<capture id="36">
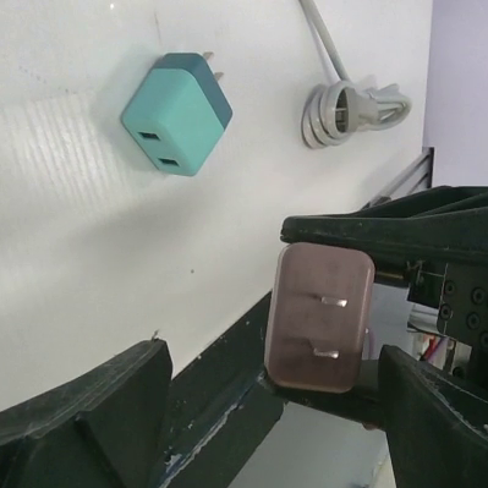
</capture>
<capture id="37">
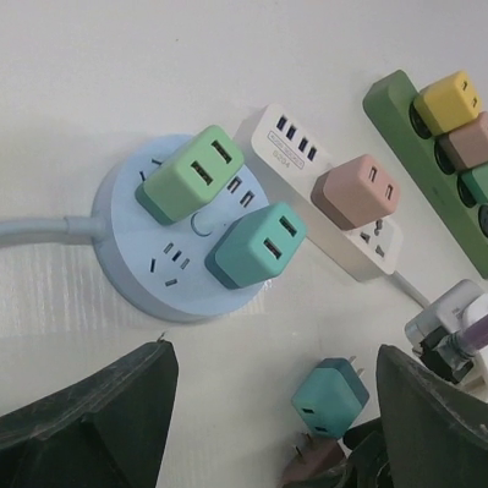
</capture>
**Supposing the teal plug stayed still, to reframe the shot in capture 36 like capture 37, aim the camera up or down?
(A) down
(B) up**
B

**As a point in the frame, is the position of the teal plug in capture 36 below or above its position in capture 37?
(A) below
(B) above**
B

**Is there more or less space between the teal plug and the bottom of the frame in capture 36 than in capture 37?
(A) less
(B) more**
B

